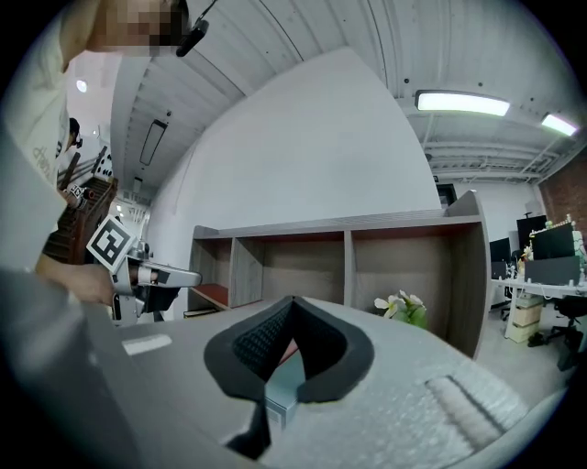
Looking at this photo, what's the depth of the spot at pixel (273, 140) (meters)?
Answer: Estimated at 0.611 m.
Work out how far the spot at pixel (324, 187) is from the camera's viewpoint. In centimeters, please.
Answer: It's 43.1 cm away.
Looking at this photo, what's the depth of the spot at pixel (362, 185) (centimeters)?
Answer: I'd say 37.2 cm.
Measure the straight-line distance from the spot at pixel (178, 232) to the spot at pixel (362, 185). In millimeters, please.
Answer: Somewhere around 1399 mm.
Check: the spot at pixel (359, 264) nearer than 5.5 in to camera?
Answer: Nope
